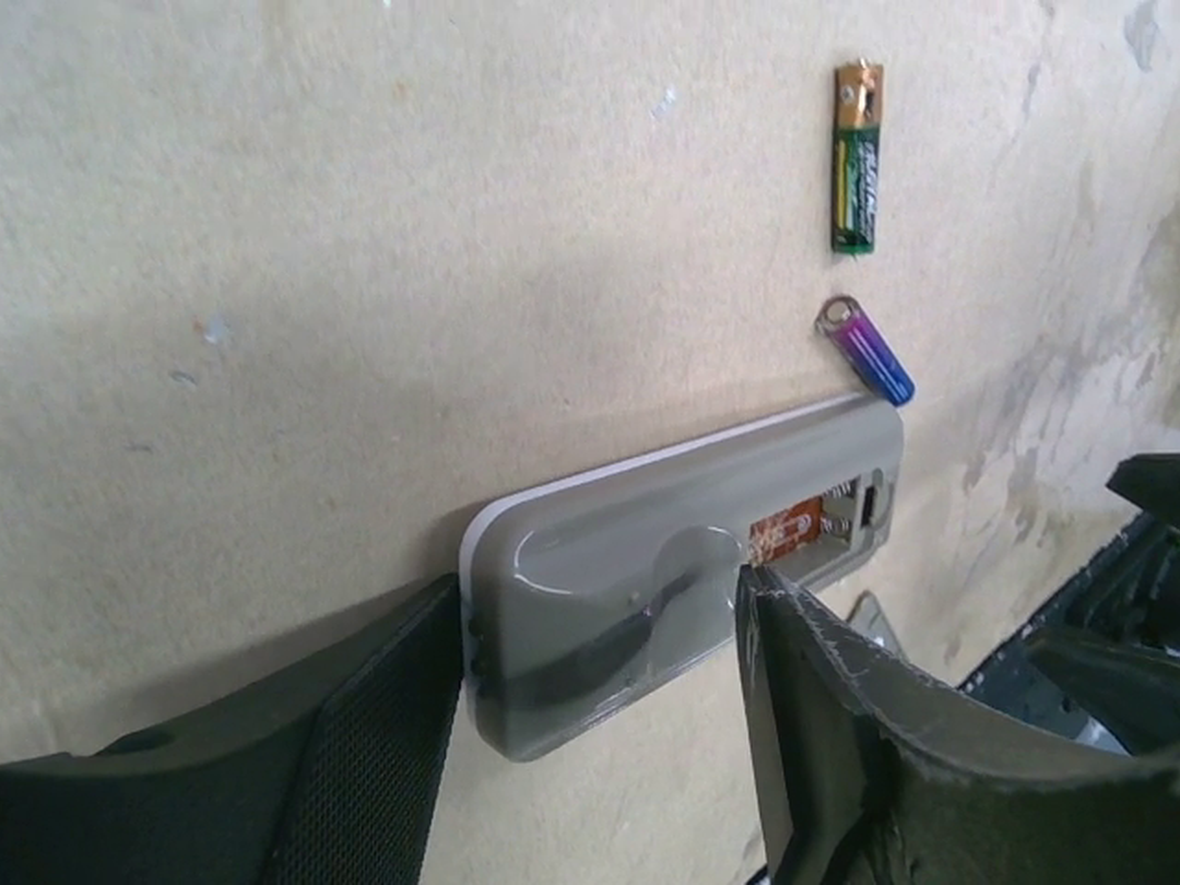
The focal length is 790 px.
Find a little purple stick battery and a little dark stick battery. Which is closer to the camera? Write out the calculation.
Little purple stick battery: pixel (845, 323), depth ≈ 19.6 cm
Little dark stick battery: pixel (861, 78), depth ≈ 17.6 cm
Compare the depths: 17.6 < 19.6
Answer: little dark stick battery
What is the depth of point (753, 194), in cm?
17.4
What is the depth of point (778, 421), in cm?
18.6
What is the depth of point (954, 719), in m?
0.082
